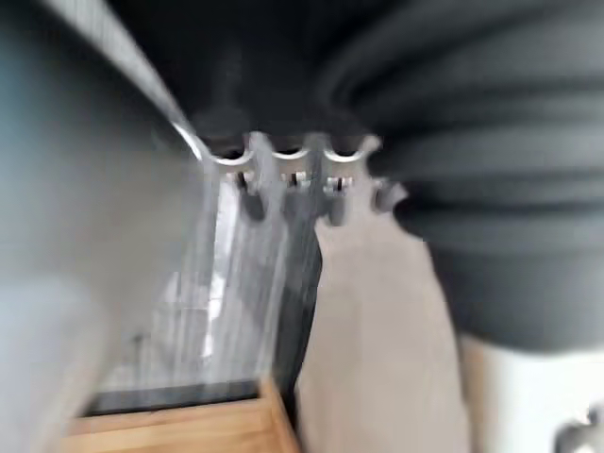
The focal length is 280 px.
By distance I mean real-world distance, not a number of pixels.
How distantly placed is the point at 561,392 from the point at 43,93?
179 mm

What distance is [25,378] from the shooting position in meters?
0.10

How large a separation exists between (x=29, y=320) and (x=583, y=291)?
0.16 m

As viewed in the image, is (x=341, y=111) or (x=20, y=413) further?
(x=20, y=413)

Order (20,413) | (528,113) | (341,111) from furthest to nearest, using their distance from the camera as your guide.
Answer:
(20,413) → (341,111) → (528,113)

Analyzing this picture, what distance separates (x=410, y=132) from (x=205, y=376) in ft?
2.51

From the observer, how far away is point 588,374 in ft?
0.26

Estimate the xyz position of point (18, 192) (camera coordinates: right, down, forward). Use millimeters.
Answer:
(-89, -13, 86)

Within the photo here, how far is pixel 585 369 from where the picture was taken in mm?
77

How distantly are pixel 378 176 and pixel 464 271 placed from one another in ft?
0.11

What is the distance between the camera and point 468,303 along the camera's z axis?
3.03 inches

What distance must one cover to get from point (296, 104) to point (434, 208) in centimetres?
4.5

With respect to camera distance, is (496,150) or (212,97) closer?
(496,150)

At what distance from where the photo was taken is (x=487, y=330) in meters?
0.08

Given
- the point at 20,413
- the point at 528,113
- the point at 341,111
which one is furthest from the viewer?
the point at 20,413

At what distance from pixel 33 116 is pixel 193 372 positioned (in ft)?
2.34

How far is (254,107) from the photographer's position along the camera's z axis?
3.15 inches

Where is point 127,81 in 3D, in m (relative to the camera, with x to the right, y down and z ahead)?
(-0.084, -0.071, 0.131)

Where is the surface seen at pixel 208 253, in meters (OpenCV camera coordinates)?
(-0.224, 0.039, 0.624)

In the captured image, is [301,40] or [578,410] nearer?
[301,40]

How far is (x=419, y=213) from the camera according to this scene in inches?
2.87

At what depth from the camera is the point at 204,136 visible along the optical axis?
0.316ft

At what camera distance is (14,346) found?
9.3 centimetres
